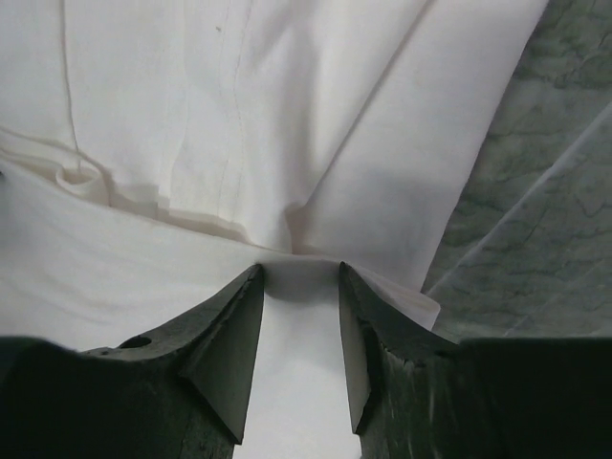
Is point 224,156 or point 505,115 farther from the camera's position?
point 224,156

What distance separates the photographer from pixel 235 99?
0.404ft

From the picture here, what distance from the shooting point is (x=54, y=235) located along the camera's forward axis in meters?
0.176

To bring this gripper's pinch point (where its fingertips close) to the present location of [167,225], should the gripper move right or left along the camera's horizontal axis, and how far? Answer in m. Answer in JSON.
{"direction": "left", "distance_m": 0.055}

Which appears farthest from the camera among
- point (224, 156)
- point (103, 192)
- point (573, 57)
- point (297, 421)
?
point (297, 421)

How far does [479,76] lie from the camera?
0.356 feet

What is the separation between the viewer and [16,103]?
0.150m

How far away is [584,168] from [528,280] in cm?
4.3

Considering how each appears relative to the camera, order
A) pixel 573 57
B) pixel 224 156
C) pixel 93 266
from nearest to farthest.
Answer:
1. pixel 573 57
2. pixel 224 156
3. pixel 93 266

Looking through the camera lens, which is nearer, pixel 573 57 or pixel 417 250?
pixel 573 57

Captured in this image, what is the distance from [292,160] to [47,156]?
0.110 m

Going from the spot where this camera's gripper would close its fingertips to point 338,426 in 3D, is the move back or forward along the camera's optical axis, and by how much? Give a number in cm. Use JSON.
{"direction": "forward", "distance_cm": 4.5}

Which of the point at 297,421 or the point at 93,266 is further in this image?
the point at 297,421

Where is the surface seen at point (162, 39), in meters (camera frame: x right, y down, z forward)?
(-0.052, -0.064, 0.127)

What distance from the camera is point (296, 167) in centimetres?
12.8

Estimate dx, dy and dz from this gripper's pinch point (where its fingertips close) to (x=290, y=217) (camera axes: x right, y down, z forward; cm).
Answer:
(-0.3, -2.2, -0.9)

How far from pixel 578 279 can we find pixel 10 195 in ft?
0.789

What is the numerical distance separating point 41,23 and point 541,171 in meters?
0.179

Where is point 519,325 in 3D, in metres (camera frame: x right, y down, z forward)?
(0.080, 0.038, 0.144)

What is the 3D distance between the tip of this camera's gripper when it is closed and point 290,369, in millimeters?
61

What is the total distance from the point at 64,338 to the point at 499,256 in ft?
0.761

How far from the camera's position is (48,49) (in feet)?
0.449

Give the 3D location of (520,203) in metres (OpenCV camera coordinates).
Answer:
(0.069, -0.008, 0.124)

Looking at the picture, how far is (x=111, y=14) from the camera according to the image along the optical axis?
12.6cm

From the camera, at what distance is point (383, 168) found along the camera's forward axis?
0.127m

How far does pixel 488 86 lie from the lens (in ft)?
0.359

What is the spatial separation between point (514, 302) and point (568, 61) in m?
0.083
